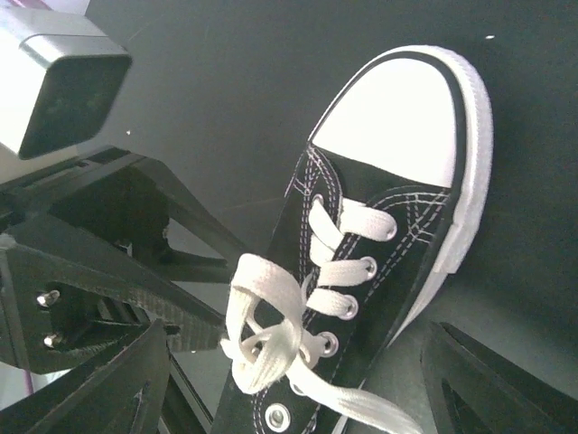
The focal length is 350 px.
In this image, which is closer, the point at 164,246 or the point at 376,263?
the point at 376,263

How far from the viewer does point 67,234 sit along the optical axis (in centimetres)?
12.4

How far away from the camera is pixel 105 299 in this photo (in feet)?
0.513

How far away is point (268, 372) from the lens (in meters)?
0.122

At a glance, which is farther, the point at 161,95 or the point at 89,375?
the point at 161,95

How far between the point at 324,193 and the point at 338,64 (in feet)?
0.321

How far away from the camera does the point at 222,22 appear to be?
285 mm

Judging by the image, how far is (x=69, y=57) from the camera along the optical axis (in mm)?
105

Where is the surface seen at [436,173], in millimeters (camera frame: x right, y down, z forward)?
(55, -16, 128)

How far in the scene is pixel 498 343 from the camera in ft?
0.466

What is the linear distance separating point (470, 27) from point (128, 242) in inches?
7.94

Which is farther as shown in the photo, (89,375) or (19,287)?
(19,287)

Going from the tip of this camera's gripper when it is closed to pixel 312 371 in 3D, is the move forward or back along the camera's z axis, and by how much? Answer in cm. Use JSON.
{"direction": "forward", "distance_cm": 3.8}

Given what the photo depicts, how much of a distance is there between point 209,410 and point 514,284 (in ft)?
0.650

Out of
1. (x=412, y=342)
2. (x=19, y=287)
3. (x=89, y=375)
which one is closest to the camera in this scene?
(x=89, y=375)

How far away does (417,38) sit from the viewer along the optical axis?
0.594 ft

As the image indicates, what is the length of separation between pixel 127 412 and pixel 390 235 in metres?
0.102

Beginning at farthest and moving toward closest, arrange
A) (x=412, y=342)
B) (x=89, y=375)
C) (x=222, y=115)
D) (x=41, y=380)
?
1. (x=41, y=380)
2. (x=222, y=115)
3. (x=412, y=342)
4. (x=89, y=375)

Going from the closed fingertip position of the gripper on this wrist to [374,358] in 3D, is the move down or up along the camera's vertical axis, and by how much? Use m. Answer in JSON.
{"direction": "down", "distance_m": 0.025}

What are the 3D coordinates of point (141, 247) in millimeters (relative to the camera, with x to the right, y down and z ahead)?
(-77, 16, 188)

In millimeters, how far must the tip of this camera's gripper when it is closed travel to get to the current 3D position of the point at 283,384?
52

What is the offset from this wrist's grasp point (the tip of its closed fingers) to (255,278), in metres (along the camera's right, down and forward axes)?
(-0.011, -0.017, 0.001)

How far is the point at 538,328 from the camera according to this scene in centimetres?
13.5

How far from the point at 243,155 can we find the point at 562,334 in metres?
0.197

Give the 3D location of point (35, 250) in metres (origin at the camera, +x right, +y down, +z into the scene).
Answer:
(-0.081, 0.011, 0.114)

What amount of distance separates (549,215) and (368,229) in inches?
2.92

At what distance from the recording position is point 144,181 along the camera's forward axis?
0.173 meters
